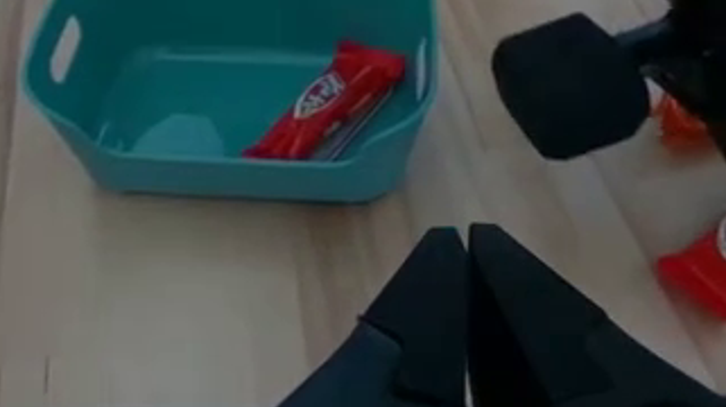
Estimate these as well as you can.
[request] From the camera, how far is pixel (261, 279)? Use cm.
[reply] 29.1 centimetres.
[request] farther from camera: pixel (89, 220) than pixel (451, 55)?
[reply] No.
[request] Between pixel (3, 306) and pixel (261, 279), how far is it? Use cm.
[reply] 9.6 centimetres.
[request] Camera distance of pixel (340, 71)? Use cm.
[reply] 32.7 centimetres.
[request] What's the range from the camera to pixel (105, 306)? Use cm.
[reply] 28.2 centimetres.
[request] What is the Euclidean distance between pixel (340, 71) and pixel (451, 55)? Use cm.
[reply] 6.6 centimetres.
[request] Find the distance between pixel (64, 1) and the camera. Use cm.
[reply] 30.5 centimetres.
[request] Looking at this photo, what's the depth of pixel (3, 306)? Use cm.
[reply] 28.1 centimetres.
